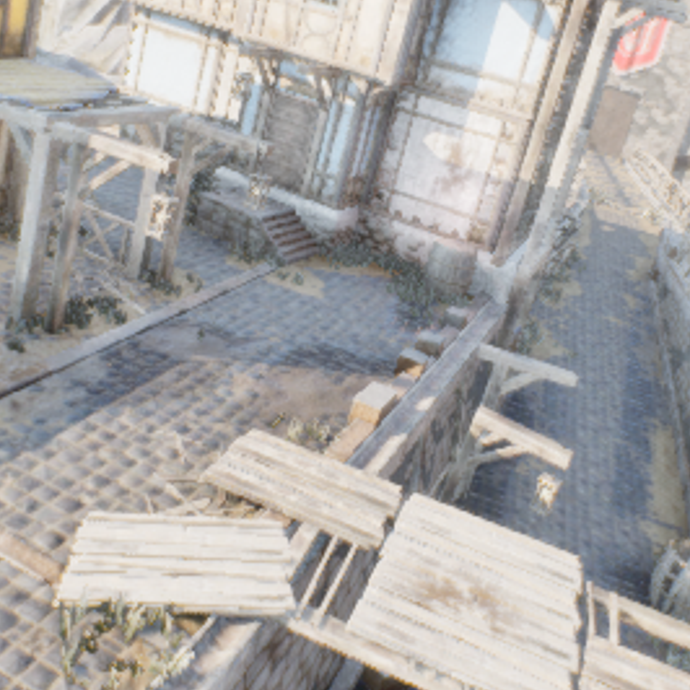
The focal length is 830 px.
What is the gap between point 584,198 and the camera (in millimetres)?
32771

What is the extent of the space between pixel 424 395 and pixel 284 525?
4.53m

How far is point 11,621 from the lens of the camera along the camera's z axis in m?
7.33

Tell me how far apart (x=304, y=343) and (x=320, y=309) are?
5.37 feet

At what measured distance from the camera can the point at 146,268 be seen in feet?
47.6

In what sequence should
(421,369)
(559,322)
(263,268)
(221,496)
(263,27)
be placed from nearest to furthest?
(221,496)
(421,369)
(263,268)
(263,27)
(559,322)

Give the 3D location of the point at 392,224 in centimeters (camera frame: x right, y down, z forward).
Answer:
(110, -281, 1846)

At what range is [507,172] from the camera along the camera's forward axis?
1730 cm

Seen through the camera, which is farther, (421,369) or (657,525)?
(657,525)

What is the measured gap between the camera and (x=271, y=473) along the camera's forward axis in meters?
9.67

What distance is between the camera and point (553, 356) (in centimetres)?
2239

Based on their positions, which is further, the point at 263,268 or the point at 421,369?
the point at 263,268

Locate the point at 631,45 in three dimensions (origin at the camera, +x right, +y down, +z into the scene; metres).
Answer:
(16.83, -17.65, 46.31)

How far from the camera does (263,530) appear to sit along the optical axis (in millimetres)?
8854

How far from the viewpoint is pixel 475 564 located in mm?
9202

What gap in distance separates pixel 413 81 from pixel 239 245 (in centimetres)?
514

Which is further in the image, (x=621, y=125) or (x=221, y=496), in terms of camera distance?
(x=621, y=125)

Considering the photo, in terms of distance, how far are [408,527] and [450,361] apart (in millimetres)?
5507

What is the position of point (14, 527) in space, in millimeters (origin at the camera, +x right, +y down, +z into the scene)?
(-3145, 1673, 8301)

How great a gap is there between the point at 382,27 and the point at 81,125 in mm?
7457

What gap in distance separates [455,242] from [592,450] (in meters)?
5.86

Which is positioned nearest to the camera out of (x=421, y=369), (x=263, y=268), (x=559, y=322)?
(x=421, y=369)

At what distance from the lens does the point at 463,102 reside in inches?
676
